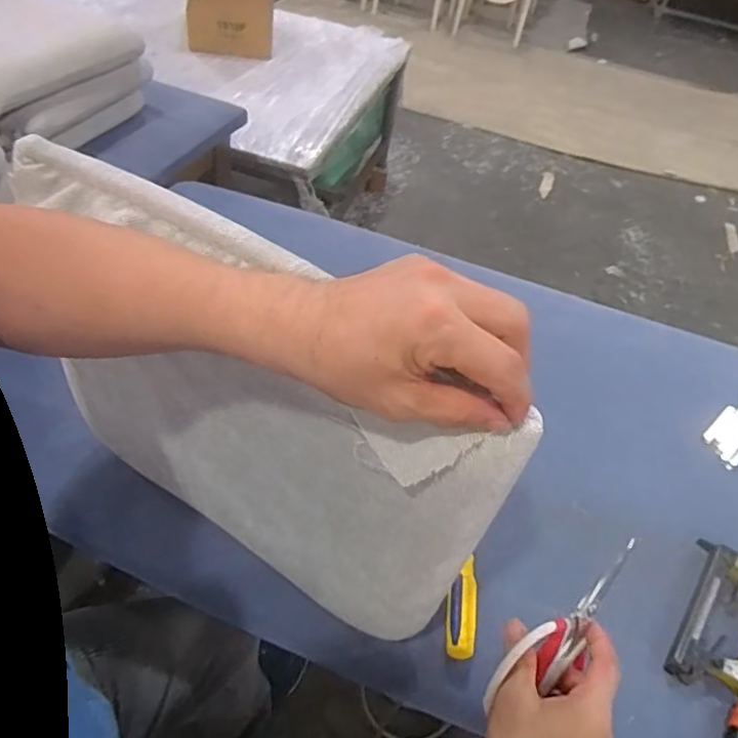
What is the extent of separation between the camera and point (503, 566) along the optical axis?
0.682m

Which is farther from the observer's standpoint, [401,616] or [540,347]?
[540,347]

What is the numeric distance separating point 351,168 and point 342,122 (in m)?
0.911

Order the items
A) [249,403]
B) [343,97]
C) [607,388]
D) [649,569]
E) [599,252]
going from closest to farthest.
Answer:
1. [249,403]
2. [649,569]
3. [607,388]
4. [343,97]
5. [599,252]

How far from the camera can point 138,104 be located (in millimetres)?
1234

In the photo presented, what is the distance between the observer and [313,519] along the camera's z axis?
483mm

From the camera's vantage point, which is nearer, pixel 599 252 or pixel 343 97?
pixel 343 97

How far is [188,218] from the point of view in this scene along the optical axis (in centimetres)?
41.2

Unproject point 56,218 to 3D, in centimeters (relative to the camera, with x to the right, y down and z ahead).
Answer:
(-18.6, -9.0, 35.3)

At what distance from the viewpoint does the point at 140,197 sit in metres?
0.423

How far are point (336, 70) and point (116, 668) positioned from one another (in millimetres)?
1875

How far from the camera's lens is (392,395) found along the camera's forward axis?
30.8 cm

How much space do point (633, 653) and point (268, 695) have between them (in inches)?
25.11

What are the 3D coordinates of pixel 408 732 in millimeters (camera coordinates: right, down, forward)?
(80, 733, 1206)

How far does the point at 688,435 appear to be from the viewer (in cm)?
88.3

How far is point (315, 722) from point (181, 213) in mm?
1075

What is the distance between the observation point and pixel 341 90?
6.051 ft

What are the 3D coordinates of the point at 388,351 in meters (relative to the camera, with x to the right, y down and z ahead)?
(0.010, -0.009, 0.293)

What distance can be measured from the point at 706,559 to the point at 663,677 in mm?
163

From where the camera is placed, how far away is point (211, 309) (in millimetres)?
323

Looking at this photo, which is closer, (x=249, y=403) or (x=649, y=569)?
(x=249, y=403)

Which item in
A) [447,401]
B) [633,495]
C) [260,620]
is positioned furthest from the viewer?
[633,495]

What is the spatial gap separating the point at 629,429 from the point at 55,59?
3.549ft
